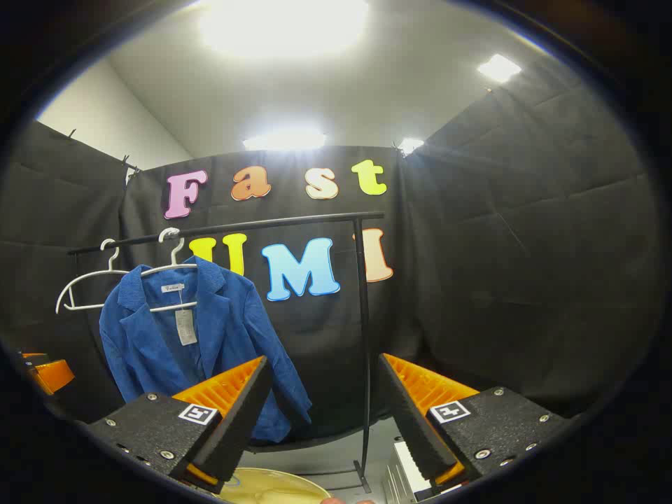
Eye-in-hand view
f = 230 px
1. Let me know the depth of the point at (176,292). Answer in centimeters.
It's roughly 40.7 cm from the lens.
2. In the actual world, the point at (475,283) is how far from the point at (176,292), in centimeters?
Roughly 103.7 cm.
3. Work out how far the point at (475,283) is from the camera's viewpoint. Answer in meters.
Close to 0.815 m.
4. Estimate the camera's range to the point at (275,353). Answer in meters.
It's roughly 0.522 m from the lens.
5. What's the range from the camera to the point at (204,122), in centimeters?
214.4 cm.
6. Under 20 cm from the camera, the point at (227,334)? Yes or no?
No
